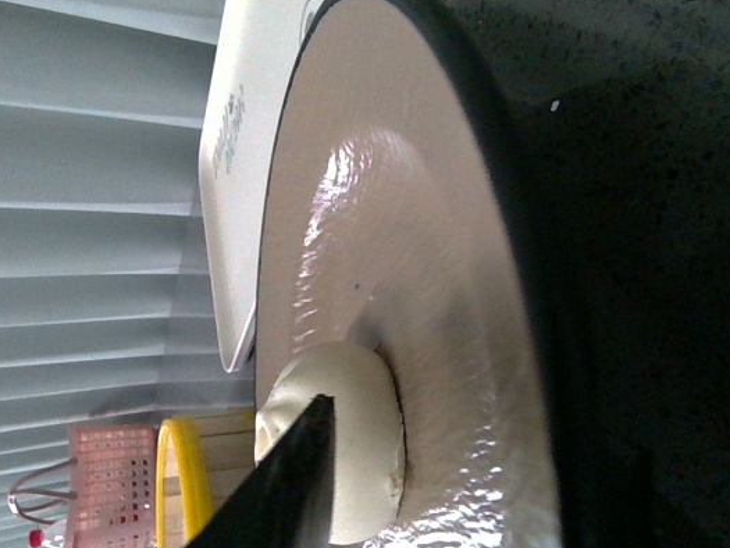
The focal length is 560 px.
Operator: If I'm looking through this camera, how far away is the surface at [353, 523], in inches? A rough figure will do. Tell me briefly.
Robot: Roughly 5 inches from the viewpoint.
Operator: For this image, is the plate located at [387, 224] less than 9.4 inches away from the camera? Answer yes or no.
Robot: Yes.
Operator: What is the distance between the camera and the bun located at [366, 433], in inches? A rough figure will do. Answer in a sentence.
Robot: The depth is 5 inches.
Operator: How far apart are the plate located at [387, 224] and the surface at [66, 388] in real space, point to point, in inches? A rough figure will do. Tell me briefly.
Robot: 45 inches or so.
Operator: How far into the scene is the surface at [66, 388], counting from the camera, in inches? A rough figure will do. Tell me briefly.
Robot: Depth: 44 inches.
Operator: Measured from the camera, is the surface at [253, 102] farther than the surface at [387, 455]? Answer yes or no.
Robot: Yes.
Operator: How far is the surface at [128, 88] from the bun located at [366, 433], in inches? A rough figure will do. Tell me briefly.
Robot: Estimated: 21 inches.
